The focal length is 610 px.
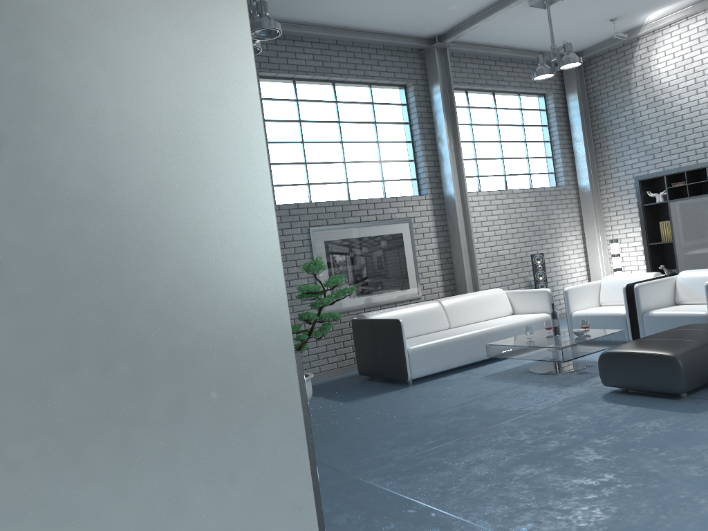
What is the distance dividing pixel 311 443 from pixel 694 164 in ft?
25.9

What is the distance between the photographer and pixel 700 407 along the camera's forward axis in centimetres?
402

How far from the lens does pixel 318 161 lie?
24.1 feet

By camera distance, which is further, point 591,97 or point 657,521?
point 591,97

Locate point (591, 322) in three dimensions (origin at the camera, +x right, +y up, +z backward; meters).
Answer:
(2.58, -0.62, -6.65)

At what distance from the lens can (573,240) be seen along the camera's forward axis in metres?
9.53

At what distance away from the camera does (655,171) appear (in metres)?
8.82

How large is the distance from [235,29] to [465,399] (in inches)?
203

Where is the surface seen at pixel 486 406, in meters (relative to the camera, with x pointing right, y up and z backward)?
(1.03, -1.10, -4.79)

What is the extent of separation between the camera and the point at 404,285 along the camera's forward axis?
765 cm

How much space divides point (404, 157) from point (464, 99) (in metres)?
1.48

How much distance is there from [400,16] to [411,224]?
2463 mm

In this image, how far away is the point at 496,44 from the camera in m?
8.52

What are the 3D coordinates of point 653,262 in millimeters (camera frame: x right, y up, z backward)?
(4134, 43, -8457)

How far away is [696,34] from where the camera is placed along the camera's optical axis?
814 centimetres

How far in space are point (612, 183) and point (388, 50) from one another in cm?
414

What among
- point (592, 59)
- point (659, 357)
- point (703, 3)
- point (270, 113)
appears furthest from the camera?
point (592, 59)

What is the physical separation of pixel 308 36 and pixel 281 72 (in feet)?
2.02

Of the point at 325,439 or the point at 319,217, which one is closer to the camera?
the point at 325,439

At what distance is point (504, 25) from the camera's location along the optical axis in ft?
25.6

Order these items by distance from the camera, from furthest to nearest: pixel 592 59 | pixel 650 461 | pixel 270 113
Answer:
1. pixel 592 59
2. pixel 270 113
3. pixel 650 461

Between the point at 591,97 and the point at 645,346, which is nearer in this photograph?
the point at 645,346

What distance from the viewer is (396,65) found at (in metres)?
7.86
